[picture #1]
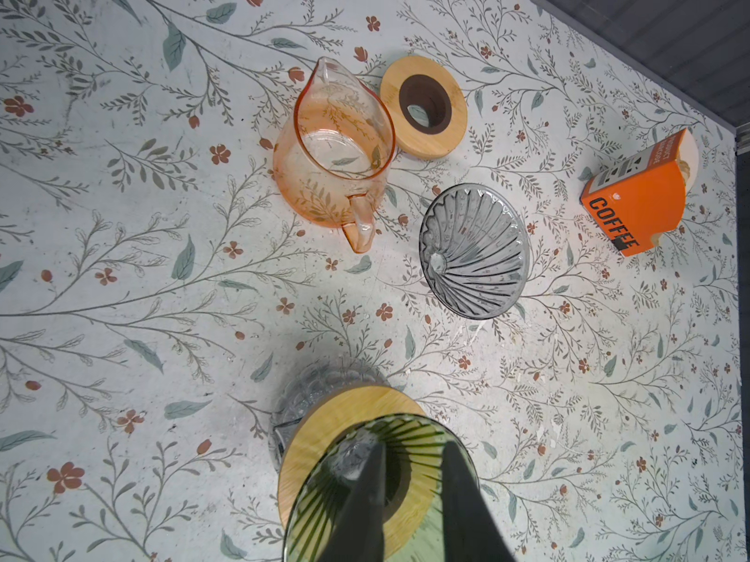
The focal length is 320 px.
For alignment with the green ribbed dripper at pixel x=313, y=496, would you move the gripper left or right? Left
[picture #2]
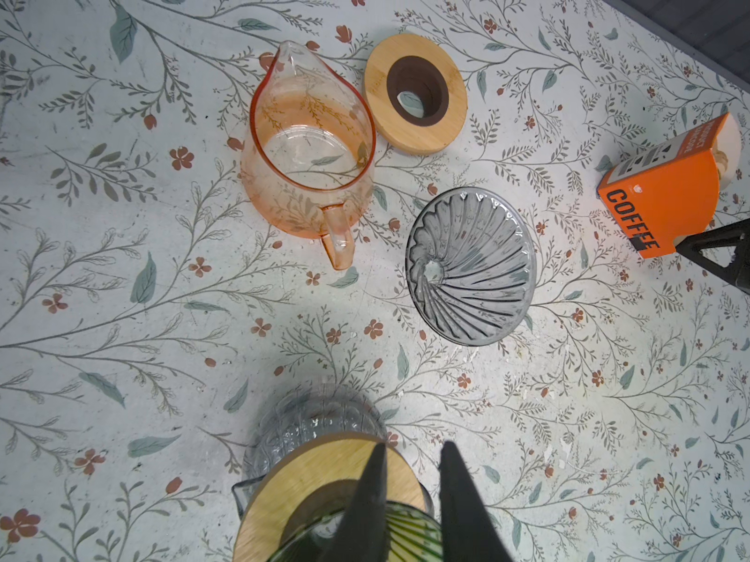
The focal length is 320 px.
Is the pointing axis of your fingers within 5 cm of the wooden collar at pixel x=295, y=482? No
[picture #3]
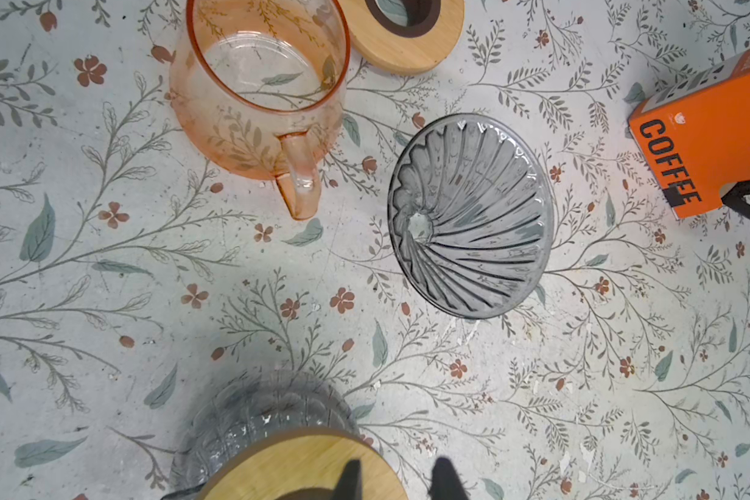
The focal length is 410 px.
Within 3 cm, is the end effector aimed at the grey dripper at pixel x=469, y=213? No
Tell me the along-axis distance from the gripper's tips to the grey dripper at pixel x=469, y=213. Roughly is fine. 22 cm
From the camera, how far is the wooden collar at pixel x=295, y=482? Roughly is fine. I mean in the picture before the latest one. 16 cm
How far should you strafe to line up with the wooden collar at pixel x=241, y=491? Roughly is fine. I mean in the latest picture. Left by 6 cm
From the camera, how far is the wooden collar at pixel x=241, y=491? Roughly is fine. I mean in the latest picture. 16 cm
